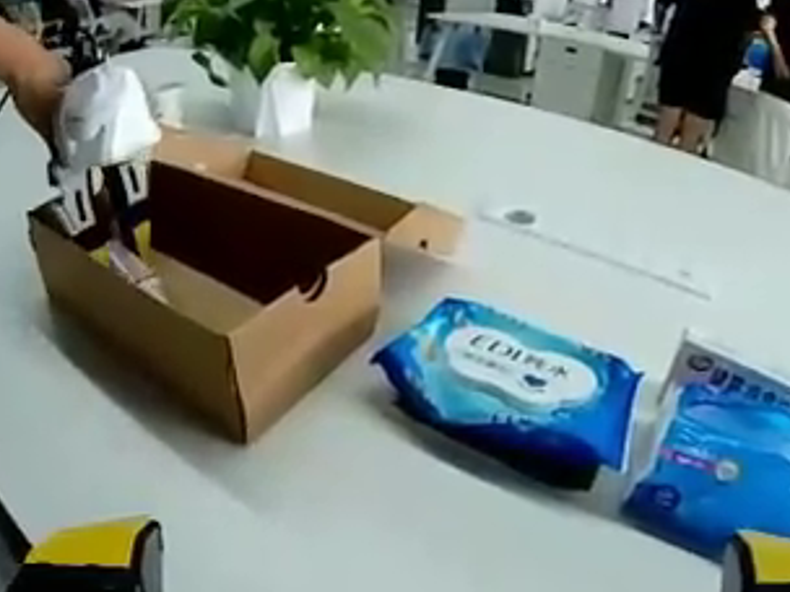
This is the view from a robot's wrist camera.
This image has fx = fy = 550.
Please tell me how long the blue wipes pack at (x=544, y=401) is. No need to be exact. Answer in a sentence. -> My estimate is 168 millimetres.
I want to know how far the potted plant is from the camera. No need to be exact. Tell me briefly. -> Depth: 736 millimetres.
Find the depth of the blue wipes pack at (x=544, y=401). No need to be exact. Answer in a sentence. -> It's 336 millimetres away.
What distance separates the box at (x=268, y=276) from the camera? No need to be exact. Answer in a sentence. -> The box at (x=268, y=276) sits about 472 millimetres away.
